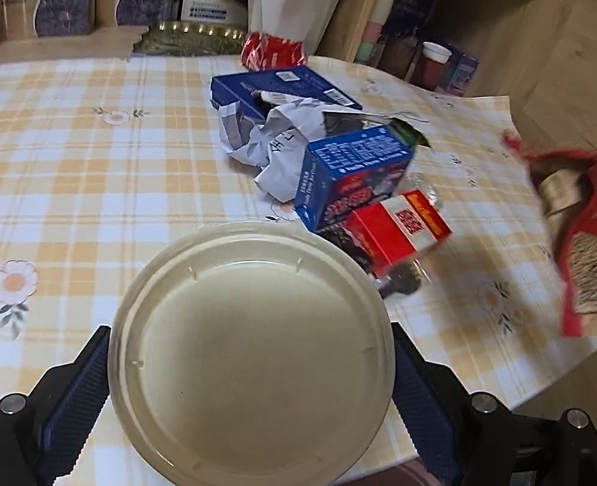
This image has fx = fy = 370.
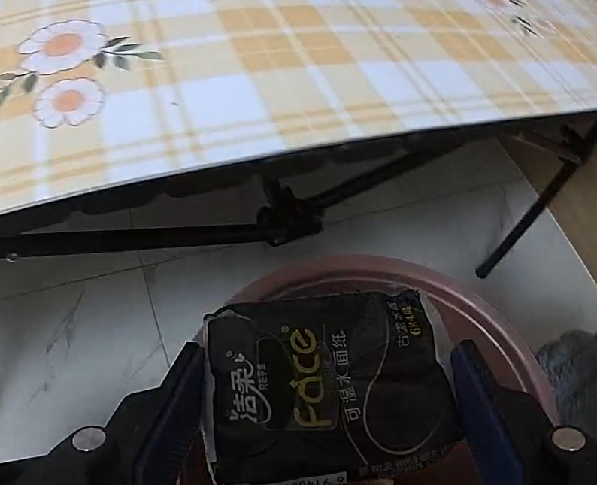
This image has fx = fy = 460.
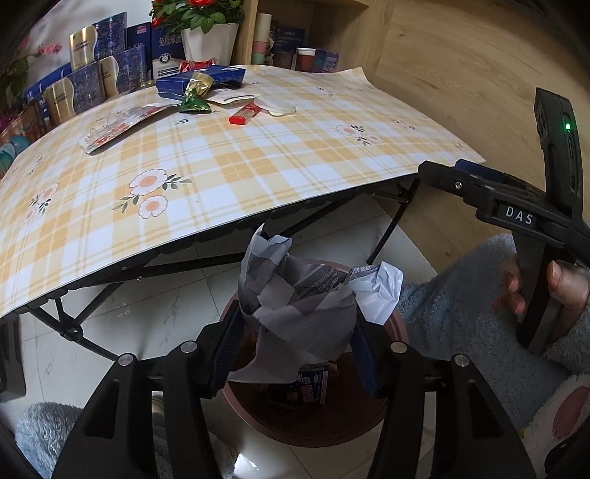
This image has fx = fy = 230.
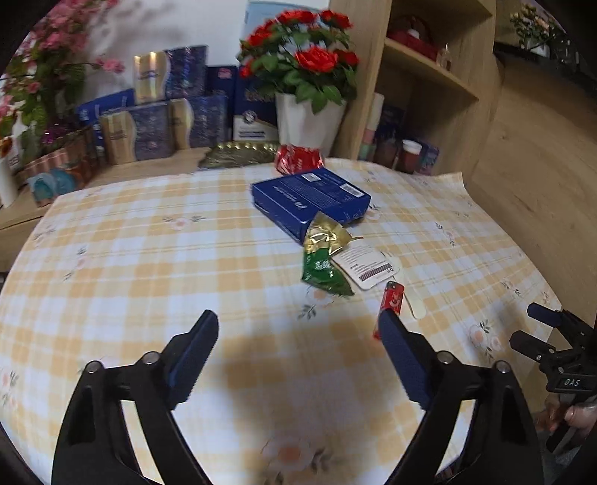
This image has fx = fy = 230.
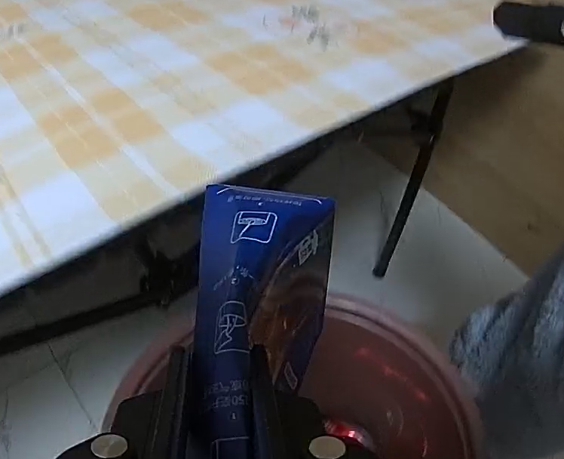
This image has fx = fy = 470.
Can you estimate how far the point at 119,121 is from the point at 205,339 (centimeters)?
As the crow flies, the point at 205,339 to the point at 119,121 is 13.8 cm.

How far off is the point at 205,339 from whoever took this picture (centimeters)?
The point at 205,339 has a depth from the camera of 11.6 cm.

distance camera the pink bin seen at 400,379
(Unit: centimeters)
The camera sees the pink bin seen at 400,379 at a depth of 35.0 cm.

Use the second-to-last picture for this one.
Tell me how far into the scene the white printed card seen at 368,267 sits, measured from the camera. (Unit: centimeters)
The white printed card seen at 368,267 lies at roughly 26.7 cm from the camera.

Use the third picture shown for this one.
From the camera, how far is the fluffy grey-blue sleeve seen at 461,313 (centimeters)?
The estimated depth of the fluffy grey-blue sleeve seen at 461,313 from the camera is 22.2 cm.

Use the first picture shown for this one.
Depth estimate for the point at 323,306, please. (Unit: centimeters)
The estimated depth of the point at 323,306 from the camera is 12.1 cm.

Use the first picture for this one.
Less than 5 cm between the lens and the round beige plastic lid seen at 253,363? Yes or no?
no

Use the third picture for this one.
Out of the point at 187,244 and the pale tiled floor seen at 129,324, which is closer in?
Measured from the camera, the closer of the point at 187,244 and the pale tiled floor seen at 129,324 is the point at 187,244.

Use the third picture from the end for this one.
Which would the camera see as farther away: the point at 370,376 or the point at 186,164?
Between the point at 370,376 and the point at 186,164, the greater distance from the camera belongs to the point at 186,164.

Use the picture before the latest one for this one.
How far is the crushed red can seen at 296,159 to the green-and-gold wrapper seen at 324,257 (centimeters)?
The Euclidean distance from the crushed red can seen at 296,159 to the green-and-gold wrapper seen at 324,257 measures 28.2 cm.

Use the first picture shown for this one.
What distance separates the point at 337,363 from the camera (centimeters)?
The point at 337,363 has a depth from the camera of 11.2 cm.

